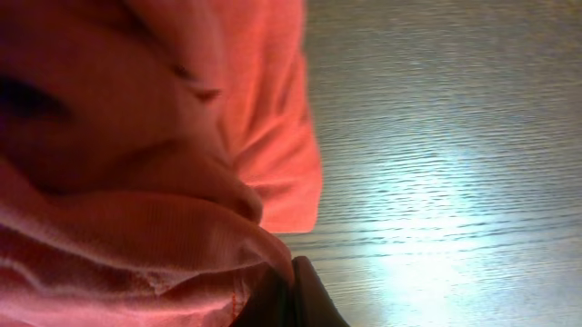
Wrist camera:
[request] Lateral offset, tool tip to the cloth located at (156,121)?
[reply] 5.2 cm left, more or less.
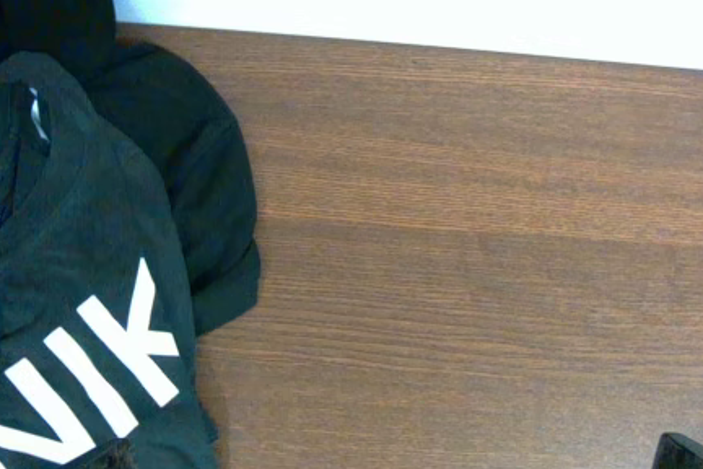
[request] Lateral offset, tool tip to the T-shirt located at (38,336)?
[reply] 23.4 cm left, more or less.
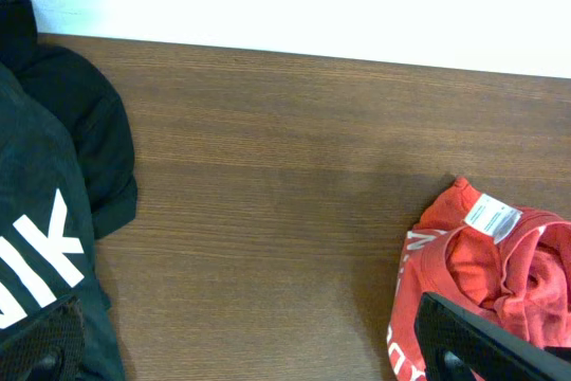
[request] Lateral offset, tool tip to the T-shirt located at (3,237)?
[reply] 24.1 cm left, more or less.
